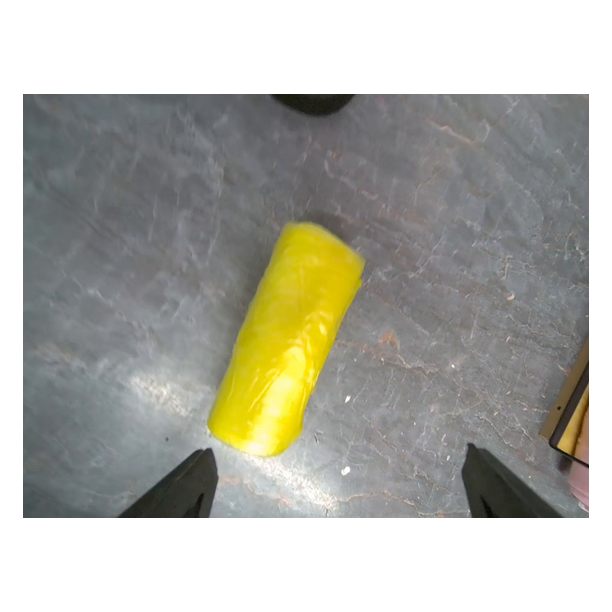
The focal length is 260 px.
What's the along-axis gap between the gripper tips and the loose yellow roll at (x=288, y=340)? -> 2.8 inches.
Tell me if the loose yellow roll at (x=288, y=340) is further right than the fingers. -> No.
